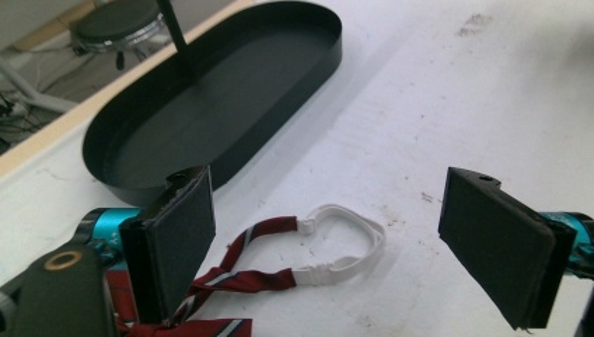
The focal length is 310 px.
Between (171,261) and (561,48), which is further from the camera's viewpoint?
(561,48)

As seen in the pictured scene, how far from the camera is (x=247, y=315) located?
18.8 cm

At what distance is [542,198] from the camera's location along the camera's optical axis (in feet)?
0.676

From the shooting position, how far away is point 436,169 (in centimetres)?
23.3

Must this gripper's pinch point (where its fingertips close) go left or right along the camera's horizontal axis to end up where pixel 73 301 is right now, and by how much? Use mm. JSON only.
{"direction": "left", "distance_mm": 46}

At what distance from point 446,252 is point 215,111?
0.241m

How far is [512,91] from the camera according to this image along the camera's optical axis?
270 mm

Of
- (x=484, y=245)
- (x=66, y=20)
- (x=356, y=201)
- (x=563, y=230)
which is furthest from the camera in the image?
(x=66, y=20)

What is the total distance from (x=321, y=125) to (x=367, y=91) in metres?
0.061

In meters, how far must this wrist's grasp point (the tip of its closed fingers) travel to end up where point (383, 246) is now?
0.110

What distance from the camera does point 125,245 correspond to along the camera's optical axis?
2.59 inches

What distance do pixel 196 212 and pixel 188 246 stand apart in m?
0.010

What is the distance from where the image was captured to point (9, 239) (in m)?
0.248

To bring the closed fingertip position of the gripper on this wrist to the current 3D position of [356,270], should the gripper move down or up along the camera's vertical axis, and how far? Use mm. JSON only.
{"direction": "down", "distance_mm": 57}

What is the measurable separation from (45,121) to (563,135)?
72.03 inches

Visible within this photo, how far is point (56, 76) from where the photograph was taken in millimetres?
1687

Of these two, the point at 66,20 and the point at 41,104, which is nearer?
the point at 41,104

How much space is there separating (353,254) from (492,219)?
0.131m

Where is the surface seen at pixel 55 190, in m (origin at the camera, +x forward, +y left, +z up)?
(0.274, 0.220, -0.020)

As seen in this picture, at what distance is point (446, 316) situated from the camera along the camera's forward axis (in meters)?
0.172

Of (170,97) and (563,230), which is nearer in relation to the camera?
(563,230)

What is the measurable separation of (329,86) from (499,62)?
0.548 ft

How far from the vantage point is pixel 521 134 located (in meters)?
0.241

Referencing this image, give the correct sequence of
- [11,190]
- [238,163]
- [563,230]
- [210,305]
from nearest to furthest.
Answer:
1. [563,230]
2. [210,305]
3. [238,163]
4. [11,190]

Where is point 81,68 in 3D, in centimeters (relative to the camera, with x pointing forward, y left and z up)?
(170.5, 121.7, 56.7)

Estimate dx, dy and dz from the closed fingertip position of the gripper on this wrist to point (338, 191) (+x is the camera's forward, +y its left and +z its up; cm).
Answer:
(11.9, -2.2, -1.0)

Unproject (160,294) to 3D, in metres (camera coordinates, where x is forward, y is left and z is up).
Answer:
(0.068, 0.031, -0.028)
